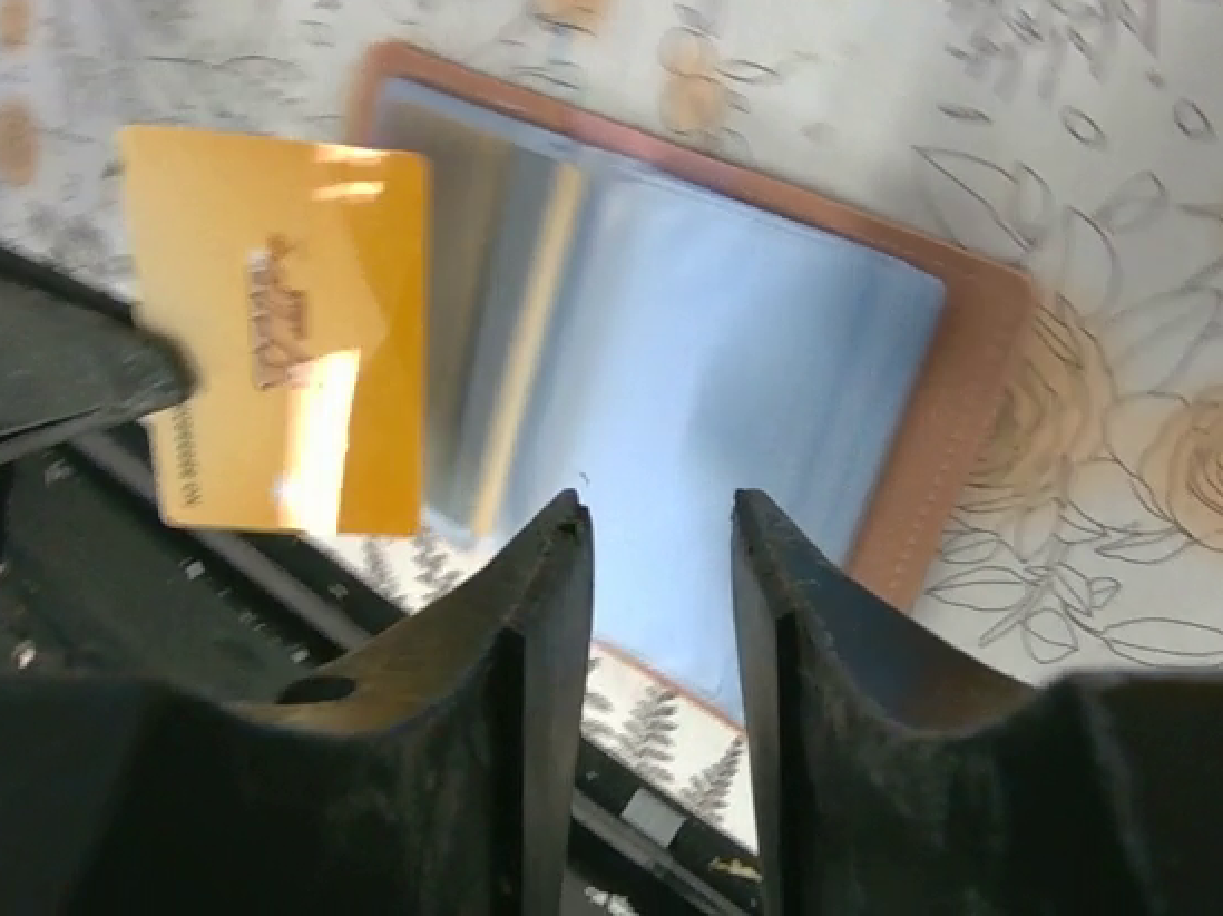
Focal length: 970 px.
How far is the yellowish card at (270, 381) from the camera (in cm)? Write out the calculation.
Real span: about 7.7 cm
Opposite edges: (269, 530), (274, 140)
Span in pixels = sqrt((274 - 269)^2 + (530 - 140)^2) = 390 px
Depth = focal length * real span / span in pixels = 970 * 7.7 / 390 = 19.2 cm
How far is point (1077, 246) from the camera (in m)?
0.15
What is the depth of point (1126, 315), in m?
0.15
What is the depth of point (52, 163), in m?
0.30
